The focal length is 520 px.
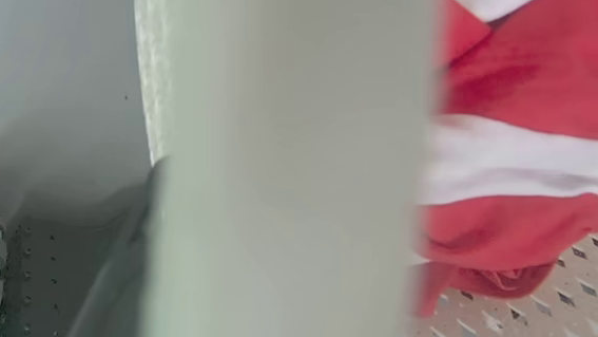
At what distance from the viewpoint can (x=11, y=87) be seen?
1.279 ft

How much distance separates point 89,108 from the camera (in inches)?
16.80

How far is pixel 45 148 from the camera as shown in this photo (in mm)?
429

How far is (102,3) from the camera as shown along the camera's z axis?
15.22 inches

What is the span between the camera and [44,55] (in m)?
0.388

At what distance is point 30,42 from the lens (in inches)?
14.90

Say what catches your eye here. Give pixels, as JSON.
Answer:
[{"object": "white side handle", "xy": [280, 34]}]

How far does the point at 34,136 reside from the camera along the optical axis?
0.419 meters
